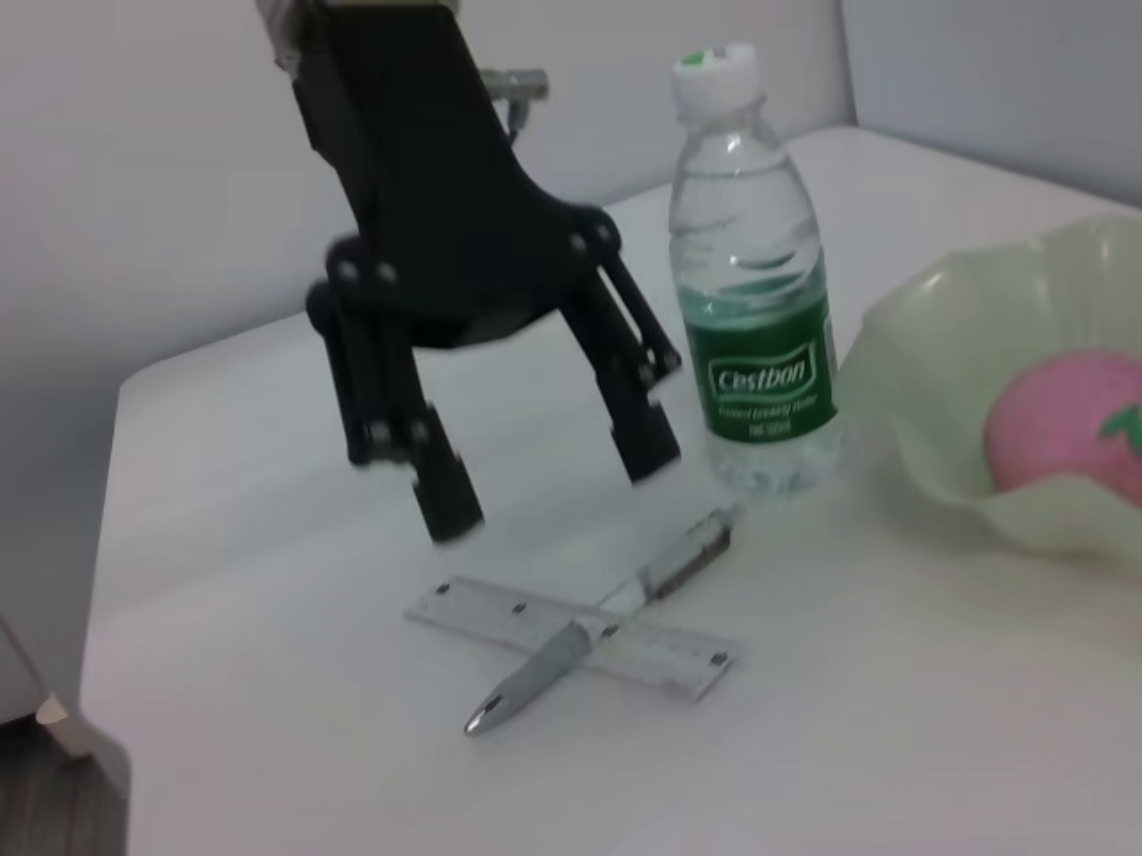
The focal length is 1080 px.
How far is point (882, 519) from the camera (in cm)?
42.7
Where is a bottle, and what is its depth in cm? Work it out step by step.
Pixel: (750, 304)
Opposite edges: (707, 49), (790, 490)
Size in the image = sqrt((790 - 707)**2 + (490 - 49)**2) = 449 px
Real size ~ 17.8 cm
Distance from the camera = focal length * real size / size in the image = 1080 * 17.8 / 449 = 42.8 cm
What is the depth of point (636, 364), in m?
0.340
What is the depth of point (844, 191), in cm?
75.0
